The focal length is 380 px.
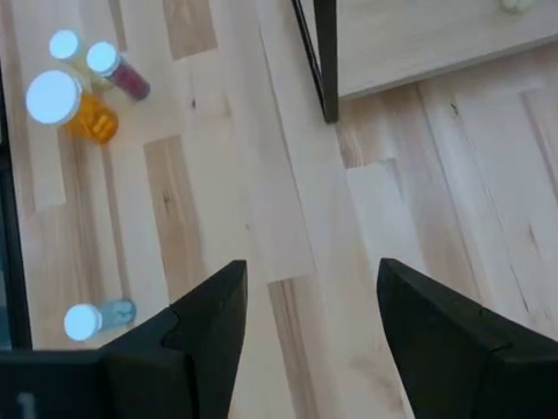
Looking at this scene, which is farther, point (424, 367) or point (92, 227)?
point (92, 227)

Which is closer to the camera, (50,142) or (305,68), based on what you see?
(305,68)

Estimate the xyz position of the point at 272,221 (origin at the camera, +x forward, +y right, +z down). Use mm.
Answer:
(330, -6, 11)

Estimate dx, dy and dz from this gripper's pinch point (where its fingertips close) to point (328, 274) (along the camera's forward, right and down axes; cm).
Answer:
(20.8, 3.0, 3.6)

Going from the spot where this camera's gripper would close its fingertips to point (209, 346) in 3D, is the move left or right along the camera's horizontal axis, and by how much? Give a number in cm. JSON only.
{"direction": "left", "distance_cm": 2.4}

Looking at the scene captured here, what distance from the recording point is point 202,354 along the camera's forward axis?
0.07 metres

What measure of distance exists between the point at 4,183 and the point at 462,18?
441mm

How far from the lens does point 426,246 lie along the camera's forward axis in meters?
0.31

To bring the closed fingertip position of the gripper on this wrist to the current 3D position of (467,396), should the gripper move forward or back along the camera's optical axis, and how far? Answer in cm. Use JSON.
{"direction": "back", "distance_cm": 4.6}

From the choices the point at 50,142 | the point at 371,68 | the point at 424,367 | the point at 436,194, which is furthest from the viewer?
the point at 50,142

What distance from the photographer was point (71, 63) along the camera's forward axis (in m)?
0.32

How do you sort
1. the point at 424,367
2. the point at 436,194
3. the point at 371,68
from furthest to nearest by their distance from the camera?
the point at 436,194 > the point at 371,68 > the point at 424,367

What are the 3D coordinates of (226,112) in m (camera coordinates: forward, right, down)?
(0.349, -0.049, -0.090)

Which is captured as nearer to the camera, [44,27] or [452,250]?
[452,250]

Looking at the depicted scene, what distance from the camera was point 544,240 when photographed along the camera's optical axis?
29.6 centimetres

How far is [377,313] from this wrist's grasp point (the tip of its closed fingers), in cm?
22.1

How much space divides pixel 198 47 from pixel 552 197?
0.34 m

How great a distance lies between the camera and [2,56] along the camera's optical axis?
394mm

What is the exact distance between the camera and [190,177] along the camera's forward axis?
13.64 inches

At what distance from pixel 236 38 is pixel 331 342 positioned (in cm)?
28.8

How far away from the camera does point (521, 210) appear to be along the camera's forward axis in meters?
0.30

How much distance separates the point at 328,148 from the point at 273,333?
166mm

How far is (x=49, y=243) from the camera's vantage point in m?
0.36

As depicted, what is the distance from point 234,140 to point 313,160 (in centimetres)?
7.5

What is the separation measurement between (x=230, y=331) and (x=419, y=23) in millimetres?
290

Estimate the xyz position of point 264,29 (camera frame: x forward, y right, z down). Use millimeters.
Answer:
(354, -14, -169)

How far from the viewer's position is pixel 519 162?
306 mm
